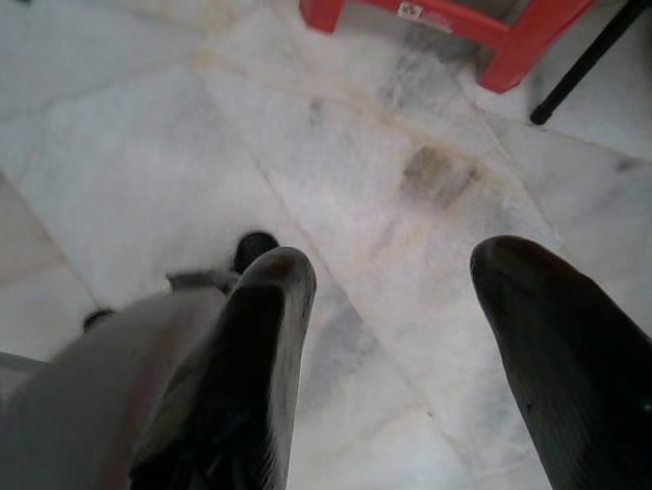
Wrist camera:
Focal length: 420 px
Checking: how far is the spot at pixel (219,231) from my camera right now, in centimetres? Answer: Around 62.9 centimetres
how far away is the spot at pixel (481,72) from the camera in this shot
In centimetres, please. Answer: Around 61.2 centimetres
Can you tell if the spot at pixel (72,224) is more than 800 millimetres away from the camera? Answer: No
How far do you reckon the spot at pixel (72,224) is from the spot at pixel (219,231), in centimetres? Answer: Around 21.8 centimetres
